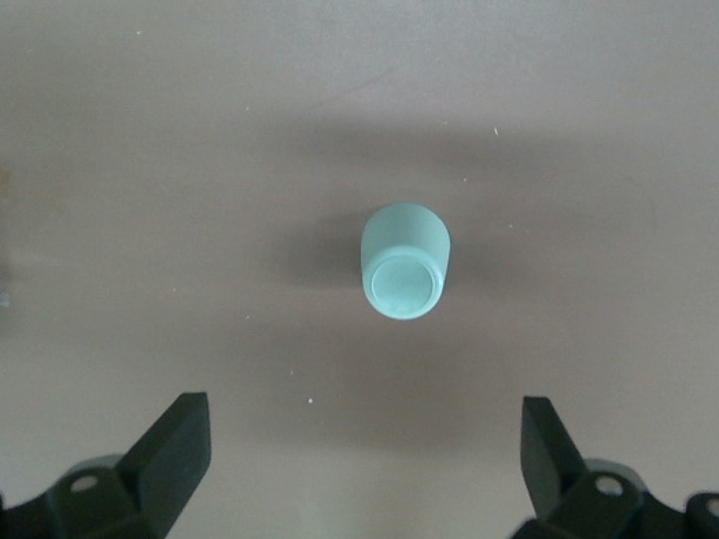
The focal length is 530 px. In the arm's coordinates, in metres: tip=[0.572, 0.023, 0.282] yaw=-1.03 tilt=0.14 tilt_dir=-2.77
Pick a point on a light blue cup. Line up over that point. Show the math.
Light blue cup: at (405, 240)
Going straight down, the gripper lands at: (398, 201)
Gap right in the image ≈ 0.007 m
Gap up in the image ≈ -0.014 m
Image right, in the arm's axes = (cos(yaw), sin(yaw)) = (cos(-1.03), sin(-1.03)) = (0.515, -0.857)
Image up, in the arm's axes = (-sin(yaw), cos(yaw)) = (0.857, 0.515)
Move = gap right × image right + gap up × image up = 0.007 × (0.515, -0.857) + (-0.014) × (0.857, 0.515) = (-0.008, -0.013) m
Target = tip + move = (0.572, 0.023) + (-0.008, -0.013) = (0.564, 0.010) m
Distance to move = √((-0.008)² + (-0.013)²) = 0.015 m
Lined up to begin with (within 0.02 m)? 0.015 < 0.02, so yes
